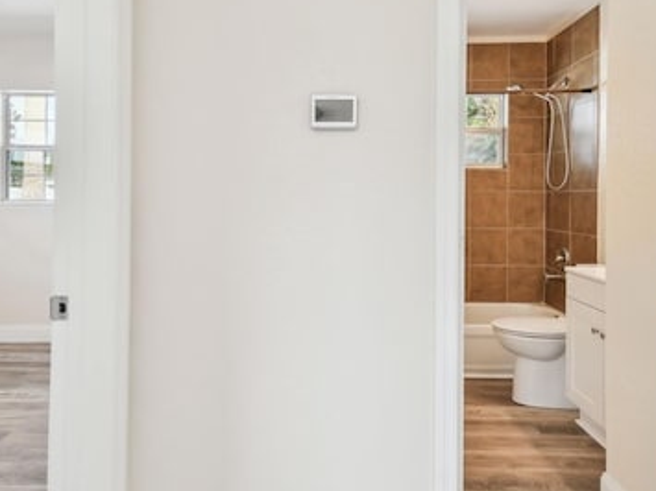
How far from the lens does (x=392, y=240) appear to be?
1.54 metres

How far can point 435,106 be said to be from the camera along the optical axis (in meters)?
1.49

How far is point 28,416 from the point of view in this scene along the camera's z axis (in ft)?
11.2

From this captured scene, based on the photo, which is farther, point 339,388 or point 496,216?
point 496,216

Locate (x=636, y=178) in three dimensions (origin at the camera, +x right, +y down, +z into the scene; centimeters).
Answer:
(110, -24, 214)

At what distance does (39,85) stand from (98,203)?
3.94m

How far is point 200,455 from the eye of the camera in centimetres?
159

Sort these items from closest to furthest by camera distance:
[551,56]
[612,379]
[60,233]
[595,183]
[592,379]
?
[60,233], [612,379], [592,379], [595,183], [551,56]

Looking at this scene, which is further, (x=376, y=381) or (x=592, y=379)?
(x=592, y=379)

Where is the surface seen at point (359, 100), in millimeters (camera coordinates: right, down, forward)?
(80, -370, 1510)

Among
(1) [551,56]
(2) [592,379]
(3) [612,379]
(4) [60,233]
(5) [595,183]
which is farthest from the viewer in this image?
(1) [551,56]

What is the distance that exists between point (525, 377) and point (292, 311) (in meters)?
2.47

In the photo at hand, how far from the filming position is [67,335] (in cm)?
148

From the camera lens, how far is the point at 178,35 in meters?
1.52

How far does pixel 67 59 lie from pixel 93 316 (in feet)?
2.05

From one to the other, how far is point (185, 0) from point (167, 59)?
0.16 meters

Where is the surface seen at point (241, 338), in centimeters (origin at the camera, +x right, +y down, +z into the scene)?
(-22, 24, 157)

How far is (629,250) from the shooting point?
2201 millimetres

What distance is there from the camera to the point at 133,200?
5.08ft

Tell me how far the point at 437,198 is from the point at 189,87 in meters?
0.69

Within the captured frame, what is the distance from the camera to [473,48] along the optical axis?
15.3 feet

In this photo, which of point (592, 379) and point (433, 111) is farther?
point (592, 379)

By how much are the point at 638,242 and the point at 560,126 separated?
2498mm
